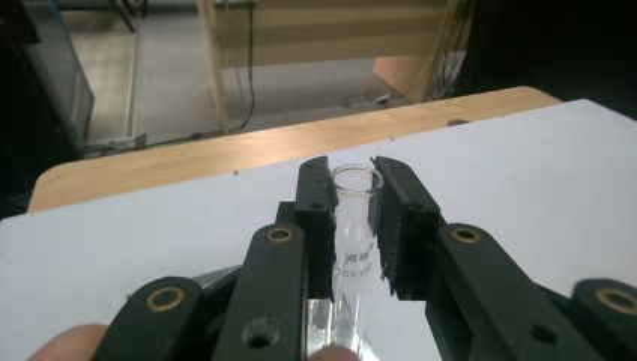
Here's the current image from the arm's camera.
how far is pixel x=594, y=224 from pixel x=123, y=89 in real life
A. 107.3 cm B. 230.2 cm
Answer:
B
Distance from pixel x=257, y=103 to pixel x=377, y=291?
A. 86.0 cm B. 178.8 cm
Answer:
B
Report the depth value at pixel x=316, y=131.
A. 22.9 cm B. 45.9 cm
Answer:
B
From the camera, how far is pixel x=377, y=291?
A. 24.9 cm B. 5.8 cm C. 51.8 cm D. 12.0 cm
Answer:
A
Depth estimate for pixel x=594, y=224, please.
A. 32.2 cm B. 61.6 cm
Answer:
A
